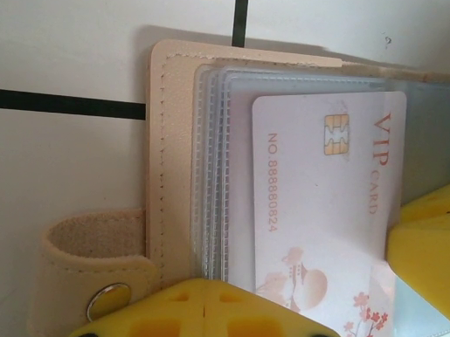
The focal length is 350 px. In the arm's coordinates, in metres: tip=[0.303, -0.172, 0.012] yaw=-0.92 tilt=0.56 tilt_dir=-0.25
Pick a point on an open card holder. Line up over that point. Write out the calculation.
Open card holder: pixel (170, 160)
Where the gripper would land: (196, 288)
Offset right in the image ≈ -0.007 m
Offset up in the image ≈ 0.037 m
Image right, in the arm's axes = (cos(yaw), sin(yaw)) = (cos(-0.92), sin(-0.92)) = (0.606, -0.796)
Image up, in the arm's axes = (-sin(yaw), cos(yaw)) = (0.796, 0.606)
Move = offset right × image right + offset up × image up = -0.007 × (0.606, -0.796) + 0.037 × (0.796, 0.606) = (0.025, 0.028) m
New position = tip + move = (0.303, -0.172) + (0.025, 0.028) = (0.328, -0.144) m
Distance to move = √(0.025² + 0.028²) = 0.038 m
Lined up before the move (within 0.02 m)? 0.038 ≥ 0.02, so no
